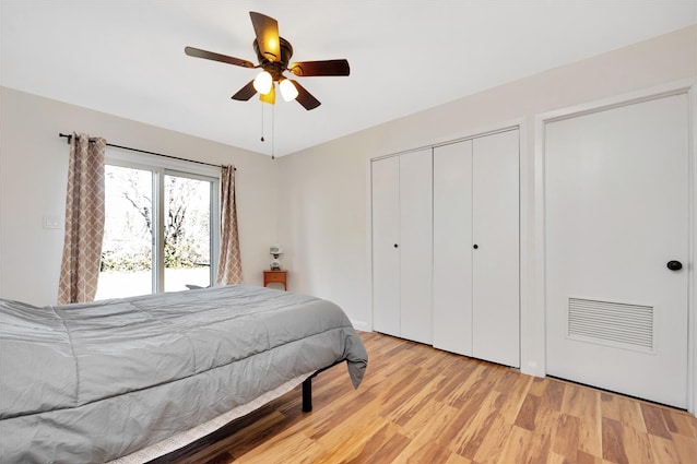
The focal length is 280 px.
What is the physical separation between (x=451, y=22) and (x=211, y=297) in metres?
2.46

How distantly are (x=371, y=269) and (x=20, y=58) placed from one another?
11.5 feet

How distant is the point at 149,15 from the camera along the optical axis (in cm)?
174

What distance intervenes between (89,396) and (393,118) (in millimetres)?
3227

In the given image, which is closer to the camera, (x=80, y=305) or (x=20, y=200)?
(x=80, y=305)

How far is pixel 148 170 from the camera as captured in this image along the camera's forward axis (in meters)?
3.41

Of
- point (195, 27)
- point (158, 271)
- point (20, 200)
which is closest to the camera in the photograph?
point (195, 27)

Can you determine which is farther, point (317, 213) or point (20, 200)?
point (317, 213)

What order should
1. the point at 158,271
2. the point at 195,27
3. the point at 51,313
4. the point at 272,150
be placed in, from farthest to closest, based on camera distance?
the point at 272,150
the point at 158,271
the point at 195,27
the point at 51,313

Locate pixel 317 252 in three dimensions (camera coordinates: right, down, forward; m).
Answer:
(-0.44, 0.30, 4.05)

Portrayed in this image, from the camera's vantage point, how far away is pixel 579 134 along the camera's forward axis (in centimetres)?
220

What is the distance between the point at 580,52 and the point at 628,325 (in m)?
2.00

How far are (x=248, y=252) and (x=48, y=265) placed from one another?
2.06 m

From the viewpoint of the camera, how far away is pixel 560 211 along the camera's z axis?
2.26 meters

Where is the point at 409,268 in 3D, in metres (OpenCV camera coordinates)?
(0.67, 0.40, 3.14)

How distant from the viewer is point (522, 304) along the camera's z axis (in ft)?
7.78

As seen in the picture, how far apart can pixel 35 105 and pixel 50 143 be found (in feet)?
1.12

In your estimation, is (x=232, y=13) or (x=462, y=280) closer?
(x=232, y=13)

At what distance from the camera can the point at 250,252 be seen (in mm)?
4274

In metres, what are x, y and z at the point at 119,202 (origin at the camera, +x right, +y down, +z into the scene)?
(-2.58, -0.33, 3.20)

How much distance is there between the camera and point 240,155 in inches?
165

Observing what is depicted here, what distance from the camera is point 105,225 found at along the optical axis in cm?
307

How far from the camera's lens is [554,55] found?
6.93 ft
